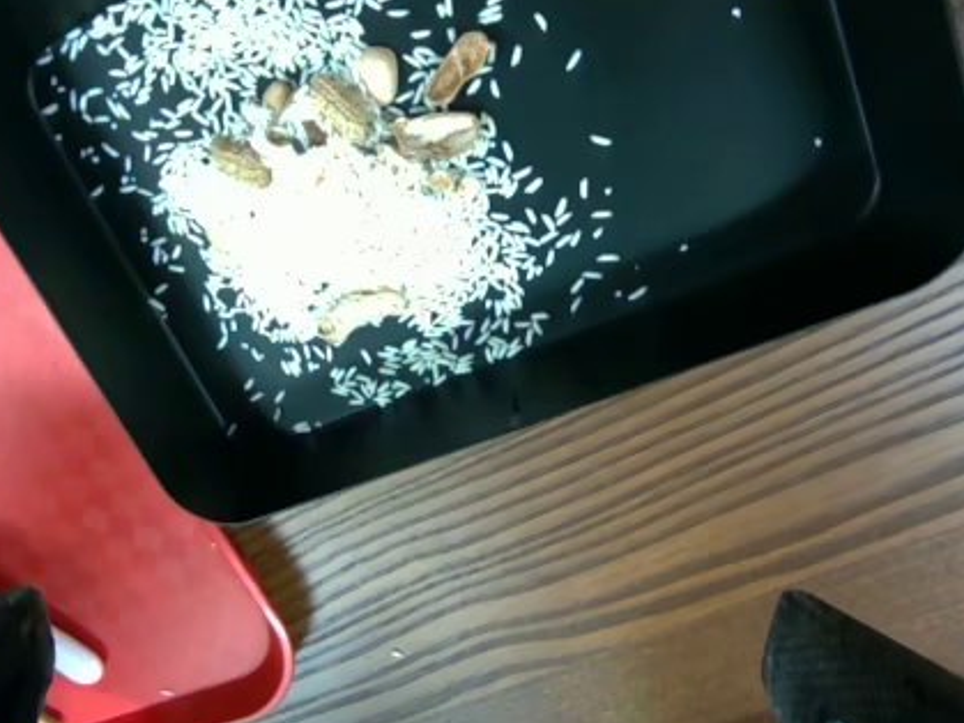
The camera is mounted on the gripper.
Input: left/right + up/down from the gripper's centerline to the black tray @ (829,77)
Use a full sentence.
Output: Pointing the fingers straight at the black tray @ (829,77) calls for a shift of 12.7 cm right and 5.3 cm up.
Input: Along the tool's pointing axis, how far past the tip is the black tray @ (829,77)? Use a full sentence.
Output: Depth-wise, along the approach, the black tray @ (829,77) lies in front of the fingers by 16.7 cm.
